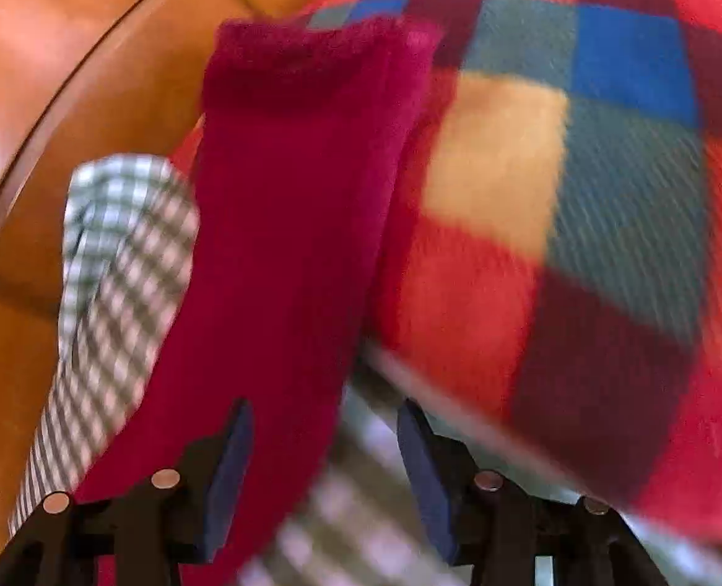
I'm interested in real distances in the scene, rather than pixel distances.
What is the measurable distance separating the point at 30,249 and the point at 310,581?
1.353 ft

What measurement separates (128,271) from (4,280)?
20.3 centimetres

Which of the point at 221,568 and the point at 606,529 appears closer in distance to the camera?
the point at 606,529

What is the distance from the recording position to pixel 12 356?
307 millimetres

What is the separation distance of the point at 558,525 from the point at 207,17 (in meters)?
0.513

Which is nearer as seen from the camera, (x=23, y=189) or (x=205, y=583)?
(x=205, y=583)

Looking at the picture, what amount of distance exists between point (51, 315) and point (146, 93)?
27.3 centimetres

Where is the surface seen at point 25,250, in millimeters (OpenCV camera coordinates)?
(-354, -53, 292)

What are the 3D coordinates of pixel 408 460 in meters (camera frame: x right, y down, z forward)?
(0.014, 0.046, 0.100)

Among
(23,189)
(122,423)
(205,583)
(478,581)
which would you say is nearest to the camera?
(478,581)

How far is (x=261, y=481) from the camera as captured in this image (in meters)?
0.131

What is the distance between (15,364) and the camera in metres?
0.312

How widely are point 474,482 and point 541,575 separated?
4.3 centimetres

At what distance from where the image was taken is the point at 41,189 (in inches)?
11.29

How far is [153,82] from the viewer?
1.093 ft

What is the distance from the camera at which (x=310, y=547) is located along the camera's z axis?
0.117 meters

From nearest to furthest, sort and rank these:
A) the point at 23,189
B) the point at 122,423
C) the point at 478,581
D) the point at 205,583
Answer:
1. the point at 478,581
2. the point at 205,583
3. the point at 122,423
4. the point at 23,189

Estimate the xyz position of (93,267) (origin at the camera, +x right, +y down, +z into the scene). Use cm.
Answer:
(-24.9, -2.8, 29.7)

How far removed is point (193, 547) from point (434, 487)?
0.054 meters

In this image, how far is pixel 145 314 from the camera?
226mm

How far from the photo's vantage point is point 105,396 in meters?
0.222

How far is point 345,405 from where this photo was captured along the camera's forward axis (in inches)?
5.22

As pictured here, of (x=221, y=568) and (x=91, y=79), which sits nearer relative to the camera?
(x=221, y=568)
